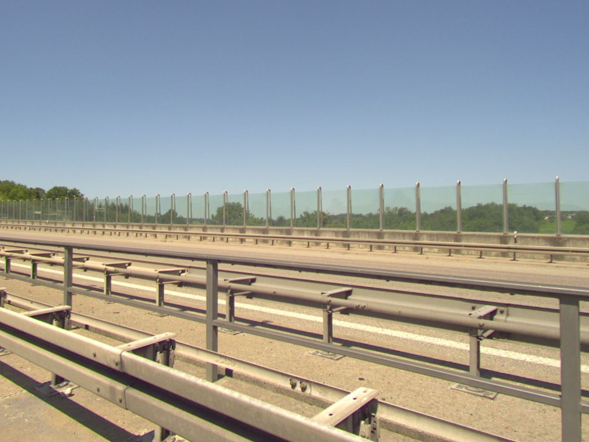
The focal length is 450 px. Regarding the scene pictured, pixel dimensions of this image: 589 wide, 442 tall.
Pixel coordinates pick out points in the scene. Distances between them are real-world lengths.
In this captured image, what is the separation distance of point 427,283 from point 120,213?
34258 mm

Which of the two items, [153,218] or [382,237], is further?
[153,218]

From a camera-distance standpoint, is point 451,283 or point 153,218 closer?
point 451,283

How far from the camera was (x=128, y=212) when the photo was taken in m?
38.6

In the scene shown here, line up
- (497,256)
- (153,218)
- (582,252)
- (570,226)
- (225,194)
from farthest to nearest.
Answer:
(153,218) > (225,194) > (497,256) > (570,226) > (582,252)

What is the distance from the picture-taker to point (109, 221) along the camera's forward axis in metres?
41.3

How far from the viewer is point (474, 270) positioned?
16.4 m

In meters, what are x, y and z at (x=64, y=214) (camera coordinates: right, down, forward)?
(-24.66, -0.68, 45.50)

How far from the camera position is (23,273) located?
34.3 ft

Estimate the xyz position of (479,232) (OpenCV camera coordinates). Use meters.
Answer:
(8.74, 0.50, 22.36)

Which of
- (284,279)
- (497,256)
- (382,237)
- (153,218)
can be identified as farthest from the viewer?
(153,218)

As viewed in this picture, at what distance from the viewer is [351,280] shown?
12.1 meters

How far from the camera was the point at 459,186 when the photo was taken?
2269 centimetres

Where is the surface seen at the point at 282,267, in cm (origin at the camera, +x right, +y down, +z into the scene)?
(-45, 153, 1511)

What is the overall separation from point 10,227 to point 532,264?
179 feet

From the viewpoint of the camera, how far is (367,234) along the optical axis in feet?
82.9

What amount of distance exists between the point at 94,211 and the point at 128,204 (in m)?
6.09

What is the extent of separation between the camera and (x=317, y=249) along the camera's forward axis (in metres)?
26.3

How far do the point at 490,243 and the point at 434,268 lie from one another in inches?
252

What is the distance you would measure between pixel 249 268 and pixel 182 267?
2161mm

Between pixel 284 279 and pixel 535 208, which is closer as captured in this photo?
pixel 284 279

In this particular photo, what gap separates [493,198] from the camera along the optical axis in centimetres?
2192

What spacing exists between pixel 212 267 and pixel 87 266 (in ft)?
25.4
